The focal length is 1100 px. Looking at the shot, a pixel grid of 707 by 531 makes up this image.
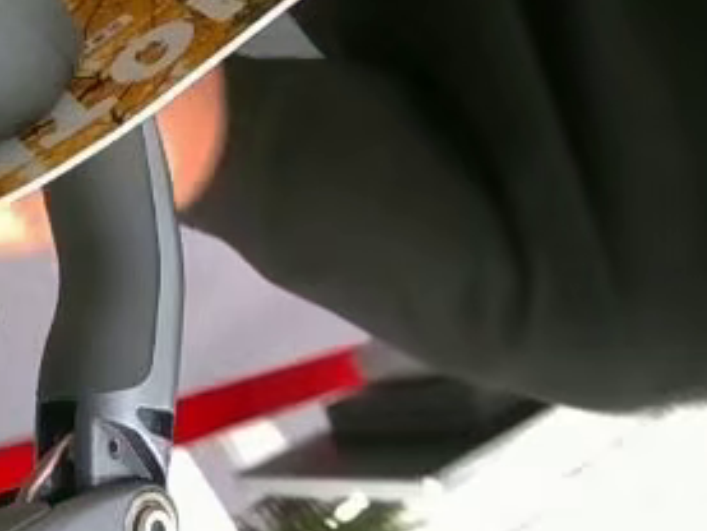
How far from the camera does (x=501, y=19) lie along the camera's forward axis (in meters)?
0.596

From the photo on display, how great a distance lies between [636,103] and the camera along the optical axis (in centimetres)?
58.2

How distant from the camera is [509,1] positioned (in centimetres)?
59.9

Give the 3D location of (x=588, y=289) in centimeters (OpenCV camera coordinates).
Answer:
(11.0, 1.3, 58.8)

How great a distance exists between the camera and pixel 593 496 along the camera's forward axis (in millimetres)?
4485

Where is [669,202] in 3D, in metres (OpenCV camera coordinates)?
(0.144, -0.029, 0.578)

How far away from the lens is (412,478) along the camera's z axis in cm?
86.4

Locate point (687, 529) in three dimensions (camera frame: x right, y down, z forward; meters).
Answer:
(1.212, 1.001, 4.527)

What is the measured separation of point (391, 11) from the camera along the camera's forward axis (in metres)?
0.620

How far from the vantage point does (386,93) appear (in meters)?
0.607

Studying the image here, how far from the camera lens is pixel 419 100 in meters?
0.608

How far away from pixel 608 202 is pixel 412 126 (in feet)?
0.335

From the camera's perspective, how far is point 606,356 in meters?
0.601
